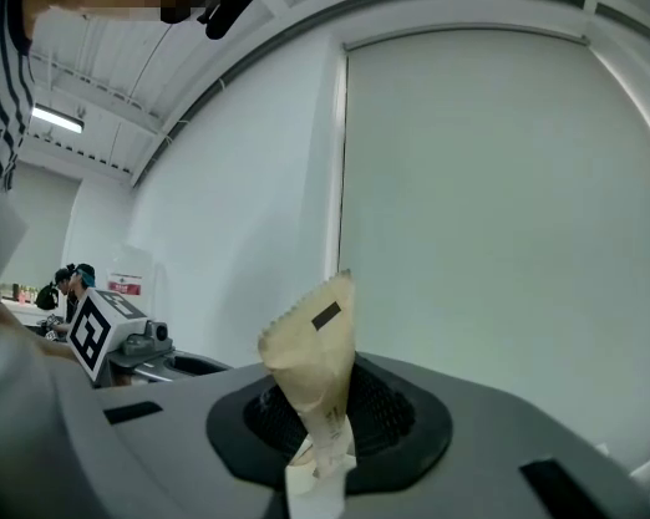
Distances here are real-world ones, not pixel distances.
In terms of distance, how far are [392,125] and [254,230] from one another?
1.858 feet

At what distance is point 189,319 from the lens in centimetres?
61.8

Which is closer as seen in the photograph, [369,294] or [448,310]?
[448,310]

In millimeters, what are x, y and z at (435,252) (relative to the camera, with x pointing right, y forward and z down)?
(270, 418, -18)

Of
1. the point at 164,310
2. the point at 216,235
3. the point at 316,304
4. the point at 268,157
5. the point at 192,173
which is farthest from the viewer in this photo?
the point at 192,173

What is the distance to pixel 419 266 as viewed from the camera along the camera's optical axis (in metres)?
0.43

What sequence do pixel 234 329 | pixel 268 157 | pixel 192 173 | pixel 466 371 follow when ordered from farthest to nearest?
pixel 192 173, pixel 268 157, pixel 234 329, pixel 466 371

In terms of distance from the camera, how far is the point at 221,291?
53.4cm

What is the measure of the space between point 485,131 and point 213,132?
1272 mm

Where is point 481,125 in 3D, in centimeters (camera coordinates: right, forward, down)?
(47.1, 39.0, -41.2)

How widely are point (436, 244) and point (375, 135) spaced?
425 millimetres

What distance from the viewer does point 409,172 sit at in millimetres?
482

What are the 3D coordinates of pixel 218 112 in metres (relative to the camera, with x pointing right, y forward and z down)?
(-0.705, 0.952, -0.951)

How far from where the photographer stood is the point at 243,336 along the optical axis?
458 mm

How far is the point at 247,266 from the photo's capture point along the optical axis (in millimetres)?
490

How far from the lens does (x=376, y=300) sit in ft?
1.53

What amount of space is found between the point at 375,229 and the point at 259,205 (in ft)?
1.09

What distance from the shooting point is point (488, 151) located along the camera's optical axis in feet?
1.23

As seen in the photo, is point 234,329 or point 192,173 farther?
point 192,173

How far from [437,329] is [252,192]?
63.1 cm

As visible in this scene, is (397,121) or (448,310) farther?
(397,121)

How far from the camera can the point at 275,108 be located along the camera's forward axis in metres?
0.59

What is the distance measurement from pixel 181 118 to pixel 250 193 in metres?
1.90
